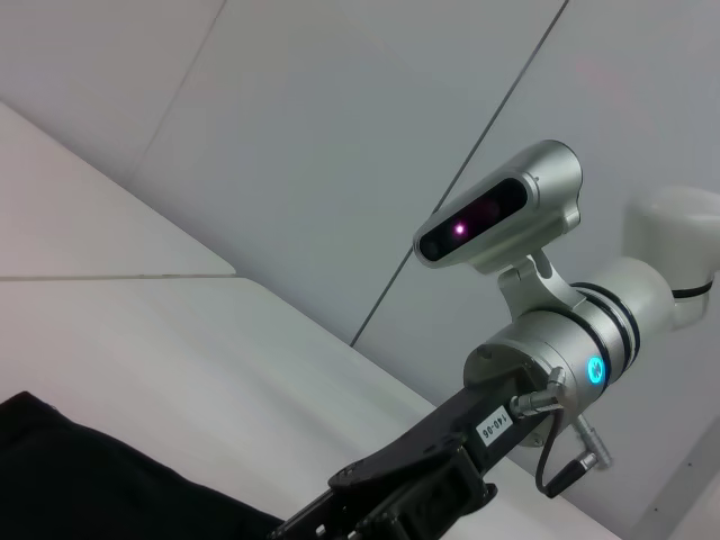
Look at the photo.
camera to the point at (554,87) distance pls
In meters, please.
0.808
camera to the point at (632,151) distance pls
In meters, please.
0.791
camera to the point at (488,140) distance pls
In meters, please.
0.832
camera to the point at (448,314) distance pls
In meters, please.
0.854
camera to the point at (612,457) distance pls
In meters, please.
0.811
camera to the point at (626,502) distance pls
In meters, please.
0.809
